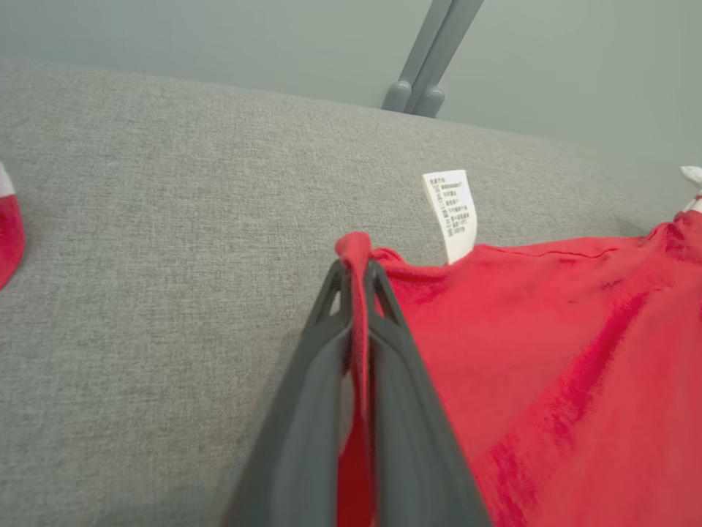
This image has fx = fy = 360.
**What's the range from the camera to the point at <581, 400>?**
17.2 centimetres

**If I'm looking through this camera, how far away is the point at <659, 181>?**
38.0 centimetres

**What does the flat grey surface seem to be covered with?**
It seems to be covered with a woven grey fabric.

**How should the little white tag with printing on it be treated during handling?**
Gently, without pulling on it

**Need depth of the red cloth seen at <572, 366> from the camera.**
17.8 centimetres

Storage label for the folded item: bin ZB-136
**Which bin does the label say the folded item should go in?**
The label says it should go in bin ZB-136.

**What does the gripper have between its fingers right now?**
A fold of red fabric

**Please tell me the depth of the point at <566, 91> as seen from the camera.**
63.8 centimetres

